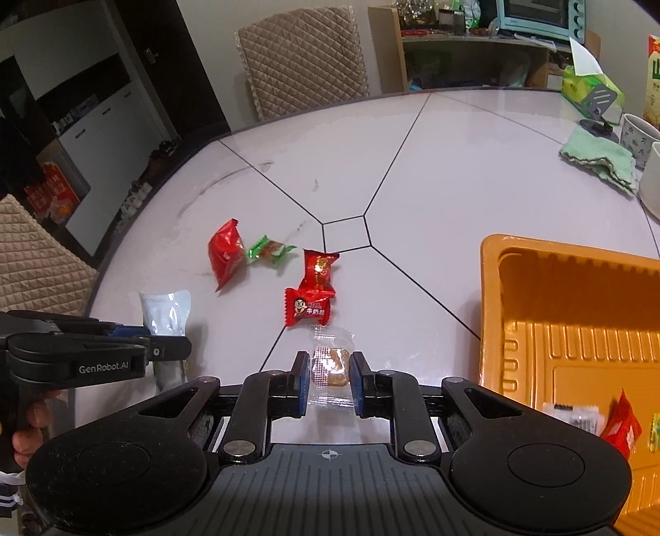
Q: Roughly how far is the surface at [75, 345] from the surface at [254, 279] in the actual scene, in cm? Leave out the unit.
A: 19.5
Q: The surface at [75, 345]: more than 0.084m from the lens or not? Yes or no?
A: Yes
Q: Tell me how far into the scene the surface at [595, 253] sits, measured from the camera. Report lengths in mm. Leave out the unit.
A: 156
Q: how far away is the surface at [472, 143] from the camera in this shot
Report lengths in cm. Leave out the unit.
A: 36.6
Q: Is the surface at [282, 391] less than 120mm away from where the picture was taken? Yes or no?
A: Yes
